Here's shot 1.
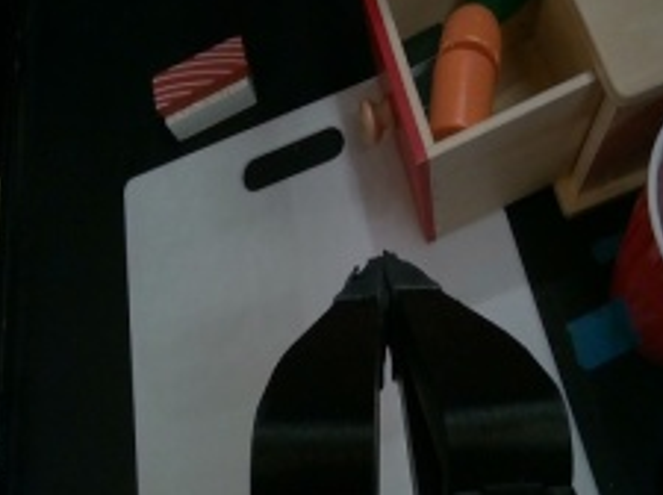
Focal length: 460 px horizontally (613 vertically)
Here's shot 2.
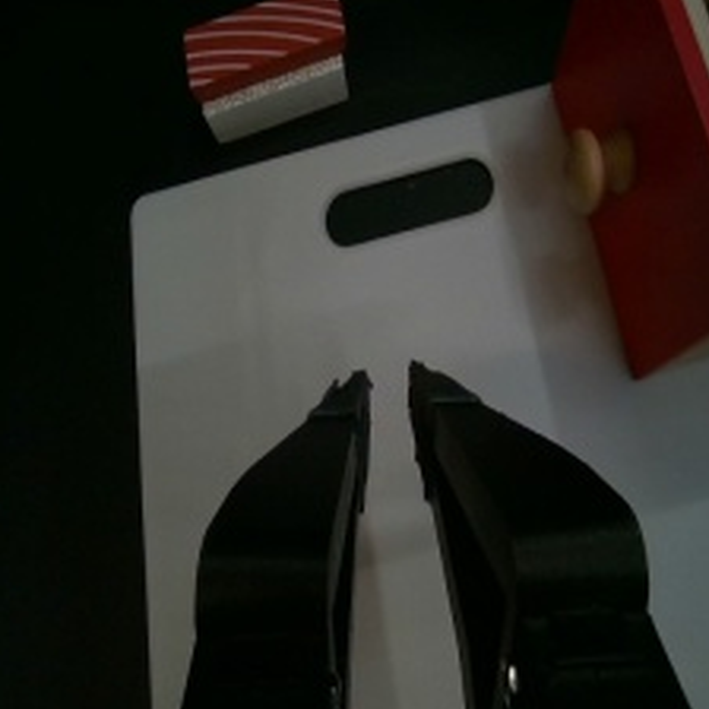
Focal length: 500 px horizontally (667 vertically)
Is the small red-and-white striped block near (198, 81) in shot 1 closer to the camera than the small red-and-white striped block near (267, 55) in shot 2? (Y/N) N
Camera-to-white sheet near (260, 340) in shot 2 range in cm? 23.1 cm
